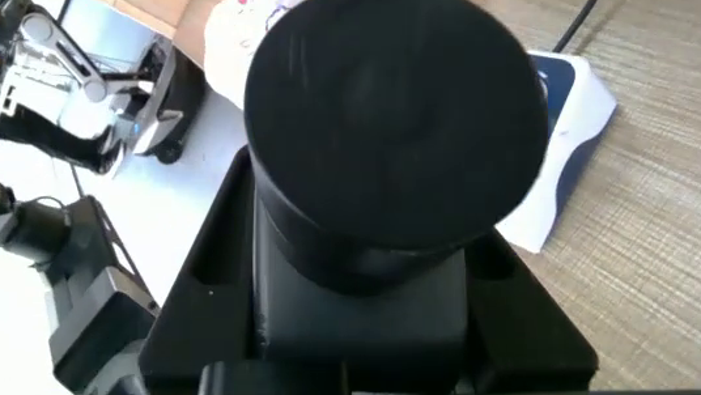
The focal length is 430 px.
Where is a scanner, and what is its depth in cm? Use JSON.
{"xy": [570, 137], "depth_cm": 23.9}
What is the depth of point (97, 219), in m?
0.624
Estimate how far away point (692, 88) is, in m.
0.242
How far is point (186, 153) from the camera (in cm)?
196.4
